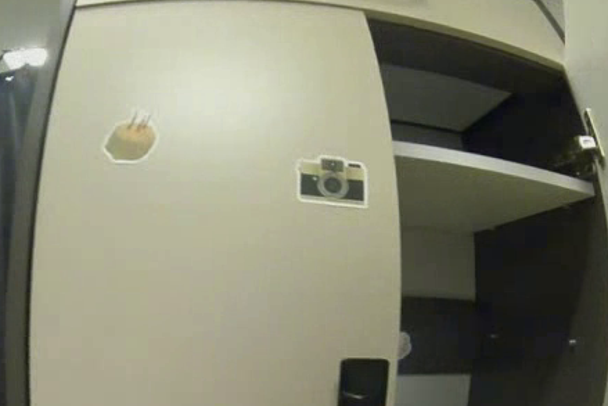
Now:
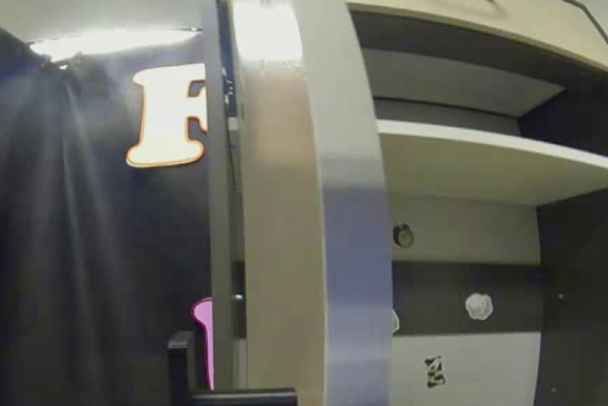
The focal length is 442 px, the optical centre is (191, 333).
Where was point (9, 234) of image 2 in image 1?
out of view
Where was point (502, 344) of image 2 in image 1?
[427, 386]
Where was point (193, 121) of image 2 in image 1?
hidden
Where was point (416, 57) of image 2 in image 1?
hidden
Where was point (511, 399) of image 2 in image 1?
out of view
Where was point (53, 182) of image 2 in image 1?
out of view
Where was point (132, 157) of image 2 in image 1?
hidden
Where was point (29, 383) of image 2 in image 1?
out of view
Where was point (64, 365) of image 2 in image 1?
out of view
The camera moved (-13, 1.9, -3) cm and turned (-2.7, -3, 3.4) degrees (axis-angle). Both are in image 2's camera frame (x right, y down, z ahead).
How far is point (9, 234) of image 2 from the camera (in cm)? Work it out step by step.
Same point in image 1: out of view, so can't triangulate
Estimated depth ≈ 77.8 cm
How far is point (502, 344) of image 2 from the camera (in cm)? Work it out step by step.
Same point in image 1: (427, 386)
Lens distortion: too large to triangulate
Estimated depth ≈ 57.9 cm
